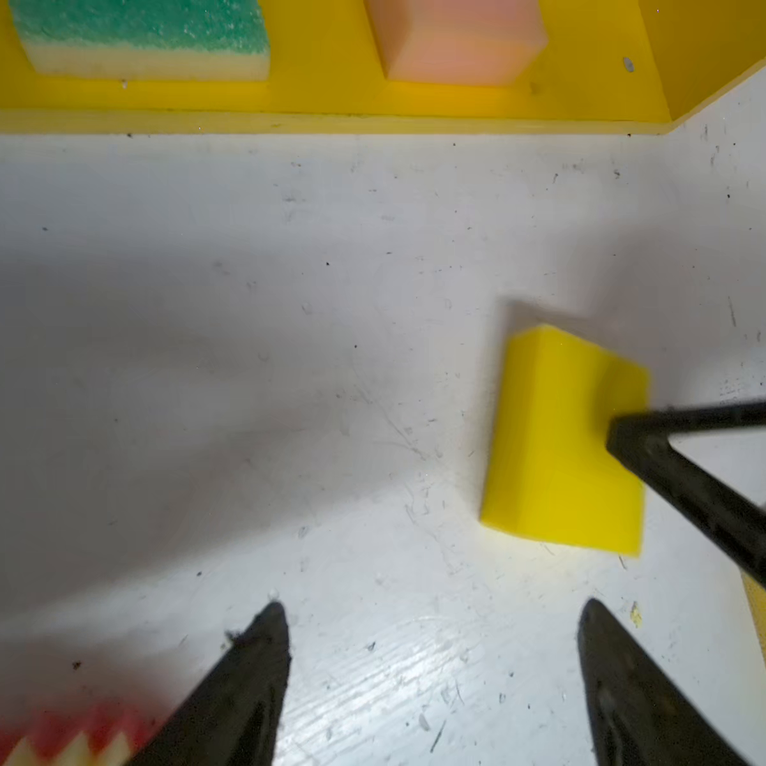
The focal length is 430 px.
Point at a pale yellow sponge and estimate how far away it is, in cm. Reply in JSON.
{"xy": [563, 493], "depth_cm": 18.4}
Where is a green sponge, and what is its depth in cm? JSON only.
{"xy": [83, 38], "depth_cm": 12.6}
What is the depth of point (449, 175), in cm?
21.3
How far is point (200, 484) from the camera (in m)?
0.148
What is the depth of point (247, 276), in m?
0.164
